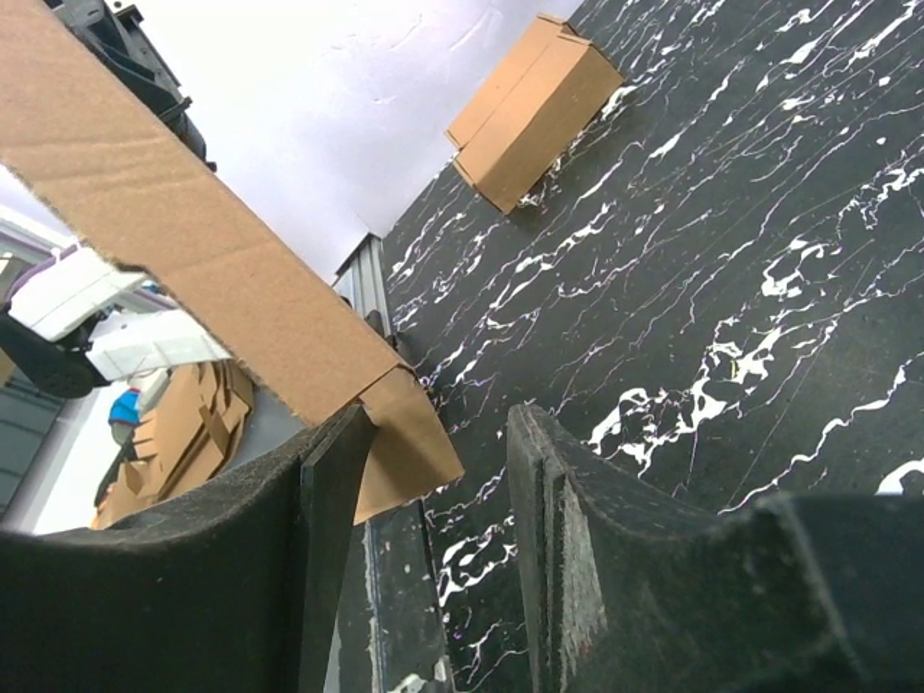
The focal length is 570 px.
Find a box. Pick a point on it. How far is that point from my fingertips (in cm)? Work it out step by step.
Where the fingertips would meet: pixel (432, 415), depth ≈ 14.9 cm
Box: pixel (546, 90), depth ≈ 57.6 cm
Ahead = object depth − fingertip depth = 57.6 − 14.9 = 42.7 cm
Right of the fingertips ≈ 9.3 cm
Down from the fingertips ≈ -28.4 cm
Total distance = √(ahead² + right² + down²) = √(42.7² + 9.3² + (-28.4)²) = 52.1 cm
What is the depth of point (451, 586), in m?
0.421
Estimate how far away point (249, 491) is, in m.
0.088
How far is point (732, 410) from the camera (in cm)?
31.9
